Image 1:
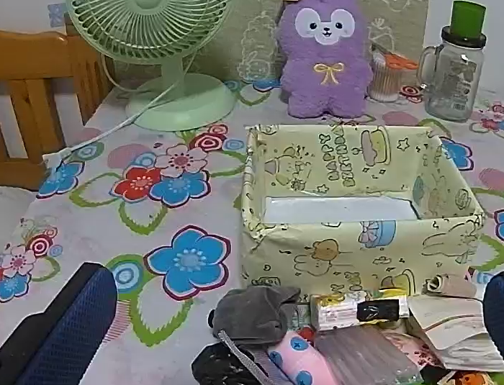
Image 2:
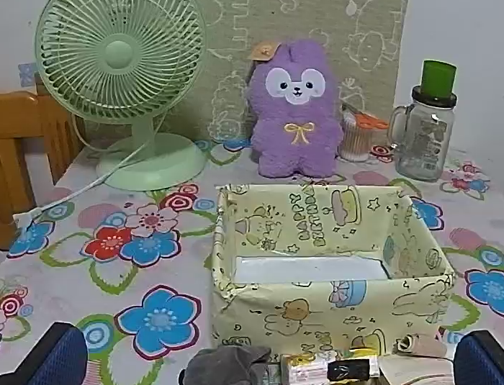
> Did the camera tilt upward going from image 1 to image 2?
yes
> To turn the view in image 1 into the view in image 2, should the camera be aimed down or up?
up
